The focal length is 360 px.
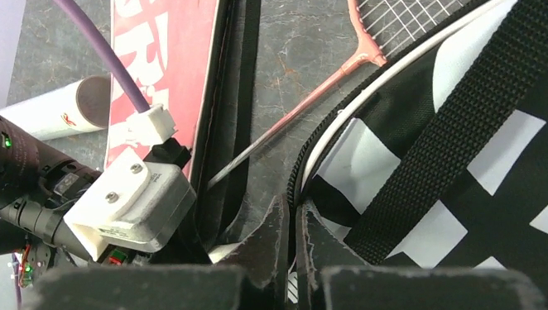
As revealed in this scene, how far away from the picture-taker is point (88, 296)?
3.4 cm

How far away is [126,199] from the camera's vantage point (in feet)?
0.582

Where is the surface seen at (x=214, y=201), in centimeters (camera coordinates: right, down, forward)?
(-5.8, 4.6, 36.2)

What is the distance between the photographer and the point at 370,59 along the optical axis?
0.271 meters

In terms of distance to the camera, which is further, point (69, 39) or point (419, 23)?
point (69, 39)

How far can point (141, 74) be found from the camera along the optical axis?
0.440 meters

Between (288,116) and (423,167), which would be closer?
(423,167)

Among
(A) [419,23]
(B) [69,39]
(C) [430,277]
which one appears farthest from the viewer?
(B) [69,39]

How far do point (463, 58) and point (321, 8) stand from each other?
194 millimetres

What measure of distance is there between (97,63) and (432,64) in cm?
51.4

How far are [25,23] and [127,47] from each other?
0.373m

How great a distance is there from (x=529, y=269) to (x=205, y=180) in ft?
0.916

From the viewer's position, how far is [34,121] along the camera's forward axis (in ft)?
1.683

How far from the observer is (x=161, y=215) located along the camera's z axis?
7.25 inches

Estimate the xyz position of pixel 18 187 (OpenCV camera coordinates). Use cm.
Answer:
(-15.8, 2.0, 23.2)

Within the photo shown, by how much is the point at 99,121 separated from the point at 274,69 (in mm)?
263

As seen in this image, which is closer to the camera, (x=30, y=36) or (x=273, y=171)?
(x=273, y=171)

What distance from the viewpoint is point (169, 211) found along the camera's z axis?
7.49 inches

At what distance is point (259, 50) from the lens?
349 mm

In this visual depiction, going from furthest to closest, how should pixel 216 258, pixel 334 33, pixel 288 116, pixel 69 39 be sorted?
pixel 69 39 → pixel 216 258 → pixel 288 116 → pixel 334 33

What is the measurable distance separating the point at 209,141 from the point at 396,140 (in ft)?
0.803

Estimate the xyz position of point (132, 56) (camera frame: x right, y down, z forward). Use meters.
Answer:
(-0.175, -0.122, 0.458)

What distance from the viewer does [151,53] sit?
430 millimetres
